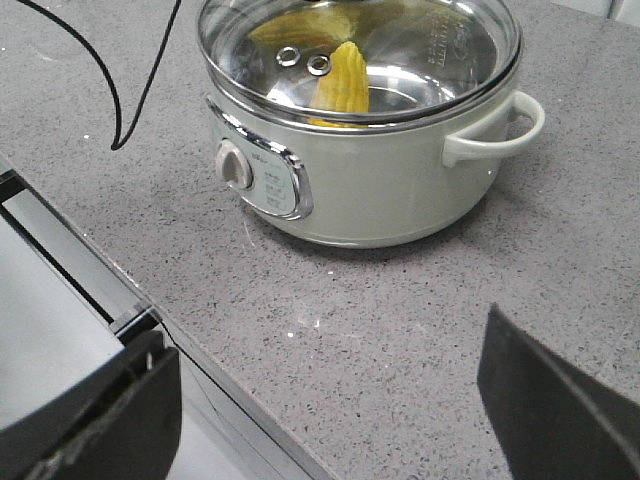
Input: If we only count the gripper's forward direction, how far is the pot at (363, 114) from the fingertips? Reply in plain English.
Output: Still 215 mm.
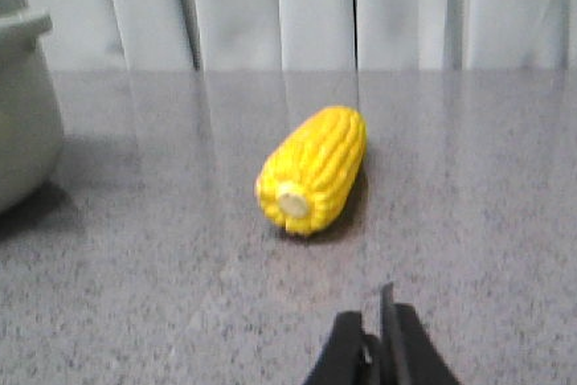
Input: If we only count the gripper's forward direction, how far is the corn from the fingertips? Reply in plain English.
Output: Still 238 mm.
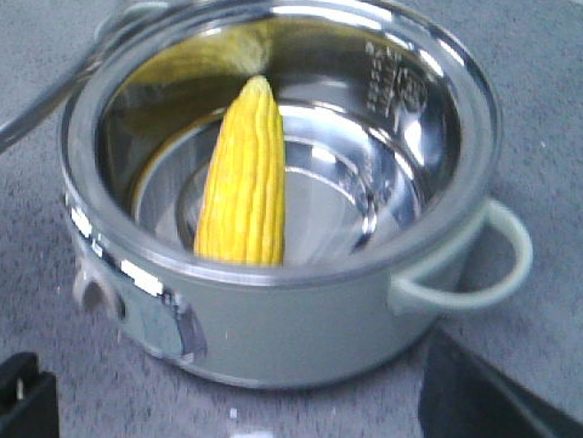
Input: If we only count the gripper's forward direction, how far is the pot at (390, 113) from the fingertips? Reply in plain English.
Output: Still 299 mm.
